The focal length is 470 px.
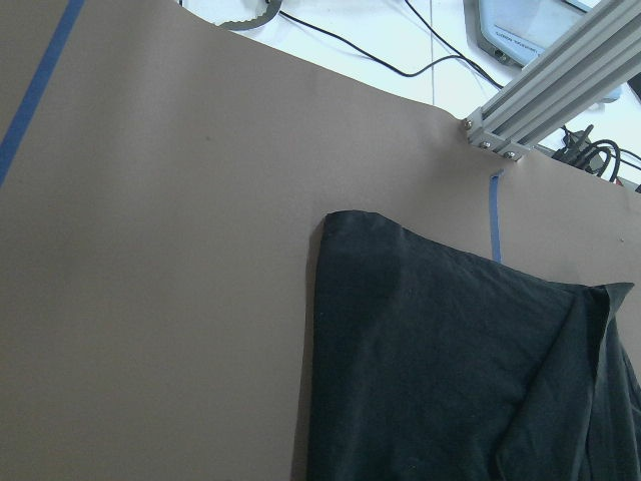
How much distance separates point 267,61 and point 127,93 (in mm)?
128

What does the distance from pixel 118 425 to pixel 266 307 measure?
117 mm

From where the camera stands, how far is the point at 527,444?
370 mm

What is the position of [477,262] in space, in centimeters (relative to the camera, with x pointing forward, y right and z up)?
(41.9, 14.0, -1.7)

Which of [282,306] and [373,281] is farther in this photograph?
[373,281]

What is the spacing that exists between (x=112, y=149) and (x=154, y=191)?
0.04 metres

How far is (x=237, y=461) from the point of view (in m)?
0.29

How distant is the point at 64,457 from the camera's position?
253mm

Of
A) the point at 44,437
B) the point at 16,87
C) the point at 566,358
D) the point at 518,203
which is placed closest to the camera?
the point at 44,437

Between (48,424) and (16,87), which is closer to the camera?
(48,424)

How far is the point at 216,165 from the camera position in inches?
14.03

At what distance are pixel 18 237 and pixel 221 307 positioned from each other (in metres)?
0.13

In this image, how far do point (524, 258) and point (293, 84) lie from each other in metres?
0.27

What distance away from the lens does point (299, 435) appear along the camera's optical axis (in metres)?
0.31

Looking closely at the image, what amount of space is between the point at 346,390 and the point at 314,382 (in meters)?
0.02

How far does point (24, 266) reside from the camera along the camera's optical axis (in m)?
0.28

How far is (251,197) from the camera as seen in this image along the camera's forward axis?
35.8cm

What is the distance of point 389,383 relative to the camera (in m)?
0.34

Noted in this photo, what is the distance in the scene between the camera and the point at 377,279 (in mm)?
369

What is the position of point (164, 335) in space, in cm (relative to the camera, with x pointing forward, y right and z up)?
(29.7, -9.9, -5.9)

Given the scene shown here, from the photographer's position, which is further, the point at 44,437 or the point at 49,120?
the point at 49,120

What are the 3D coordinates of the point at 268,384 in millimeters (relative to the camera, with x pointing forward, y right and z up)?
(311, -35, -94)

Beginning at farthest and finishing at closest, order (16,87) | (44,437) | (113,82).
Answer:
(113,82), (16,87), (44,437)
